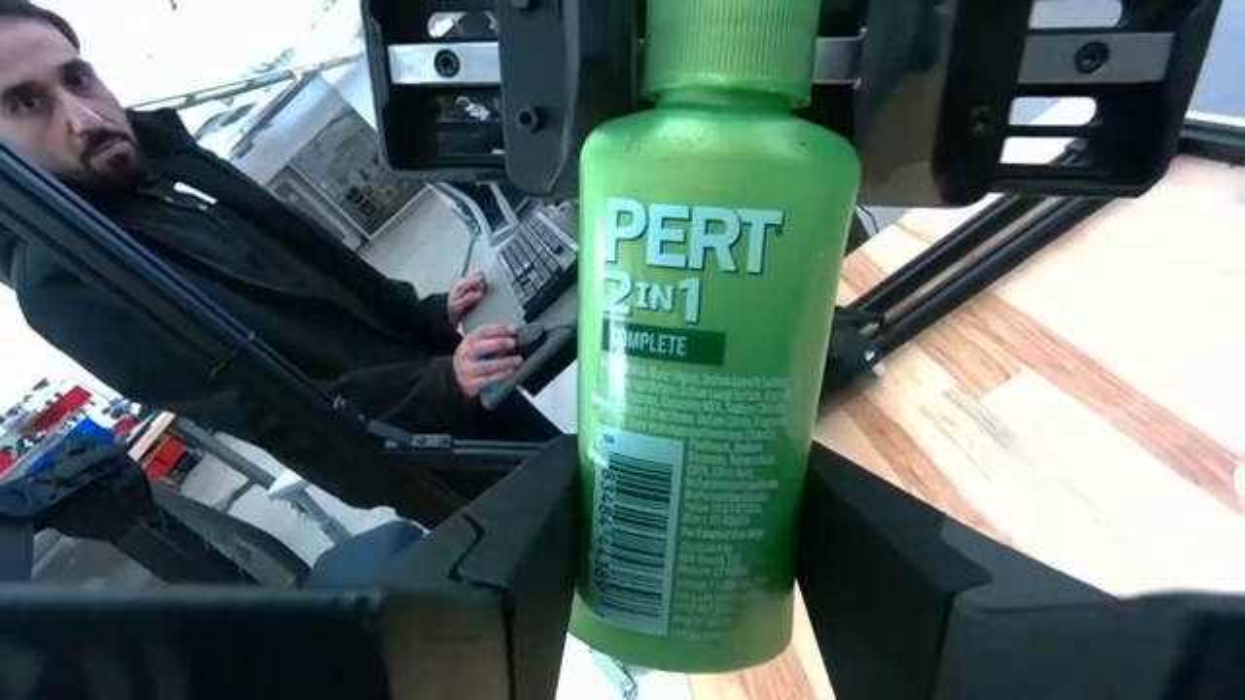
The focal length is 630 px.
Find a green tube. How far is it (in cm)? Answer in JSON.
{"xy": [720, 183], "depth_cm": 7.7}
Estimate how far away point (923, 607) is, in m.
0.063
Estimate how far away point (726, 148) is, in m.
0.076
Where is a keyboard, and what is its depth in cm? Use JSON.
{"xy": [533, 255], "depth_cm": 120.6}
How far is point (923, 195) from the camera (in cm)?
10.8
